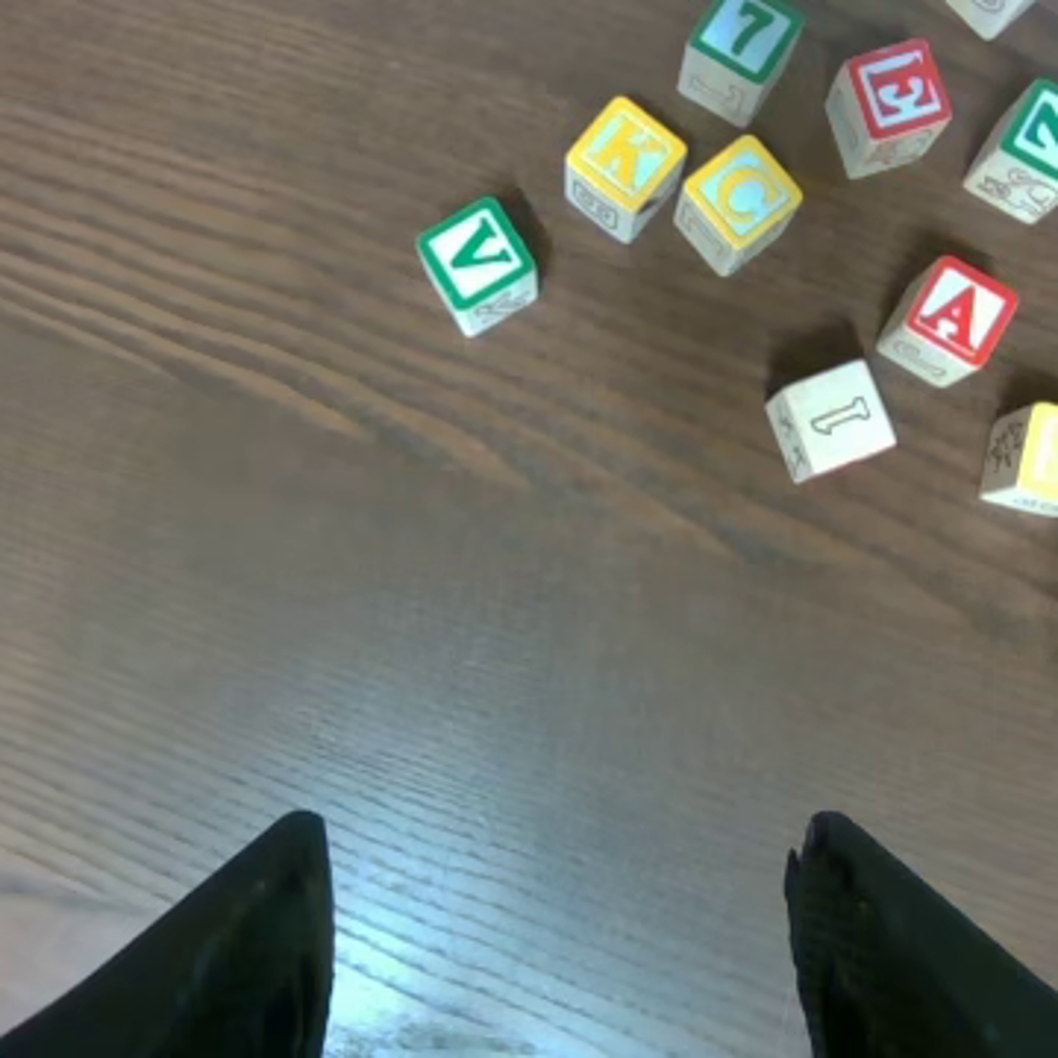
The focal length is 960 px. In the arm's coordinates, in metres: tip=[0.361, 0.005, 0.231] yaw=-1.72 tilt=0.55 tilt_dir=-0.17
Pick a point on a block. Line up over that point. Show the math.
Block: at (1053, 454)
Where the gripper would land: (540, 693)
Gap right in the picture ≈ 0.164 m
Gap up in the picture ≈ 0.079 m
Picture right, in the arm's axes = (cos(yaw), sin(yaw)) = (cos(-1.72), sin(-1.72)) = (-0.149, -0.989)
Picture up, in the arm's axes = (-sin(yaw), cos(yaw)) = (0.989, -0.149)
Move = gap right · picture right + gap up · picture up = 0.164 · (-0.149, -0.989) + 0.079 · (0.989, -0.149) = (0.054, -0.174) m
Target = tip + move = (0.361, 0.005) + (0.054, -0.174) = (0.415, -0.169) m
Length of the move = √(0.054² + (-0.174)²) = 0.182 m
Lined up before the move (within 0.02 m)? 0.182 ≥ 0.02, so no
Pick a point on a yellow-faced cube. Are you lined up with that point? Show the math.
Yellow-faced cube: at (739, 204)
Where the gripper would land: (540, 693)
Gap right in the picture ≈ 0.064 m
Gap up in the picture ≈ 0.162 m
Picture right, in the arm's axes = (cos(yaw), sin(yaw)) = (cos(-1.72), sin(-1.72)) = (-0.149, -0.989)
Picture up, in the arm's axes = (-sin(yaw), cos(yaw)) = (0.989, -0.149)
Move = gap right · picture right + gap up · picture up = 0.064 · (-0.149, -0.989) + 0.162 · (0.989, -0.149) = (0.151, -0.087) m
Target = tip + move = (0.361, 0.005) + (0.151, -0.087) = (0.512, -0.082) m
Length of the move = √(0.151² + (-0.087)²) = 0.174 m
Lined up (within 0.02 m)? 0.174 ≥ 0.02, so no
